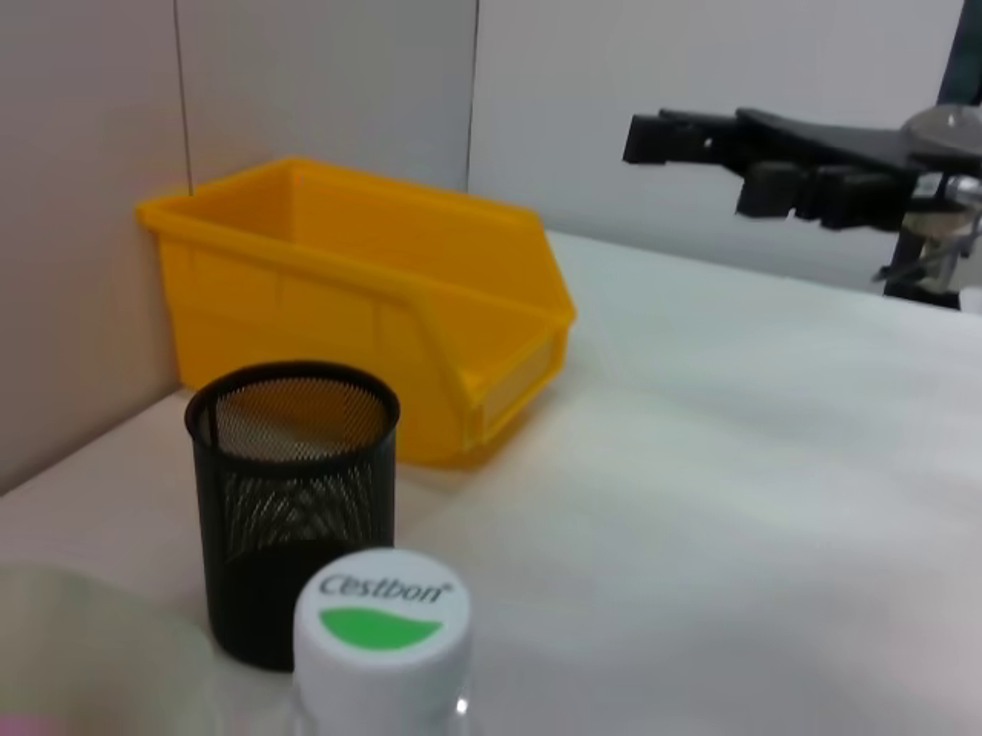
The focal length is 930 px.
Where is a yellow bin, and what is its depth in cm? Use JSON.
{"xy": [370, 307], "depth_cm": 47.4}
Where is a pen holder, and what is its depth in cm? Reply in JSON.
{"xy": [293, 491], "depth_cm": 33.9}
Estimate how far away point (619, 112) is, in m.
0.85
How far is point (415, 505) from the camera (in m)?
0.49
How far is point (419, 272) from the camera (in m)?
0.60
